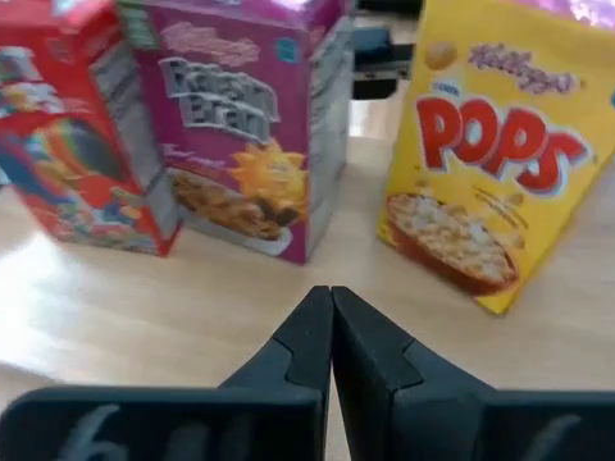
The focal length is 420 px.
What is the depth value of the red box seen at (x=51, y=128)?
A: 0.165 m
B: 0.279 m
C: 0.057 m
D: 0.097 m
A
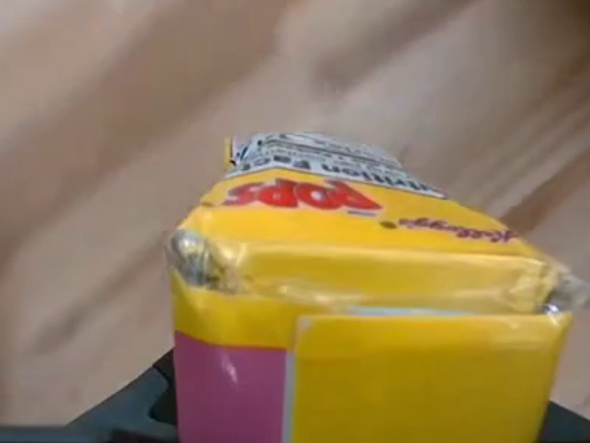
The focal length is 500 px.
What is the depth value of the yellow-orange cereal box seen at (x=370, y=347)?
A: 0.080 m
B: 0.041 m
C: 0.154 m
B
